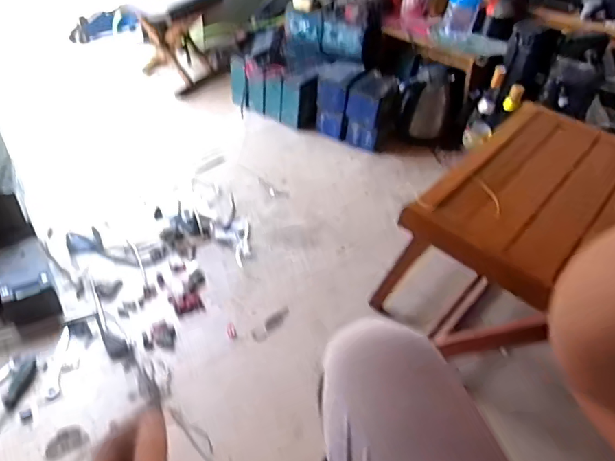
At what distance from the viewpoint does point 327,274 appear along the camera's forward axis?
3.700ft

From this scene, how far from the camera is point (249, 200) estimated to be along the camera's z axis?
1286 mm

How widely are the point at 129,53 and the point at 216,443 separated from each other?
1.71 metres

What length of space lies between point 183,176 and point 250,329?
552 millimetres

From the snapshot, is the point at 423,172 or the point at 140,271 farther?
the point at 423,172

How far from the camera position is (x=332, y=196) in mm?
1348

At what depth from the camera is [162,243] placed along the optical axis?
3.731 ft

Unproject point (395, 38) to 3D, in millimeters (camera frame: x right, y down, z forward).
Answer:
(263, -591, 1505)

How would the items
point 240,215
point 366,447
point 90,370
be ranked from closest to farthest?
point 366,447 → point 90,370 → point 240,215

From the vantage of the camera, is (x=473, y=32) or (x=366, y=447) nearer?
(x=366, y=447)

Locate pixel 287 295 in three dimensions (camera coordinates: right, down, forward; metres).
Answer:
(-0.047, 0.147, 1.072)

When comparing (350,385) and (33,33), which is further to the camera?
(33,33)

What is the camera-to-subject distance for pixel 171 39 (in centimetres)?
166.4

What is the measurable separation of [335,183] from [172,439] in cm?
82.6

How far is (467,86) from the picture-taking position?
1.46m

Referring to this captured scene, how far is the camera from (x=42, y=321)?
95.3 centimetres

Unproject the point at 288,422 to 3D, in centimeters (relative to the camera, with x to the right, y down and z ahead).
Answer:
(-3.7, 34.9, 86.6)

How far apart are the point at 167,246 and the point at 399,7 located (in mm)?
1112

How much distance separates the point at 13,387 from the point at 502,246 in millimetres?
876

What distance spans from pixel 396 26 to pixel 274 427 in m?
1.25

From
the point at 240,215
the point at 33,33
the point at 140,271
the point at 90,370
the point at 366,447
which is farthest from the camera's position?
the point at 33,33

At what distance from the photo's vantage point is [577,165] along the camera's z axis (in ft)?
2.99

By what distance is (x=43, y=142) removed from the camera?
1.45 meters
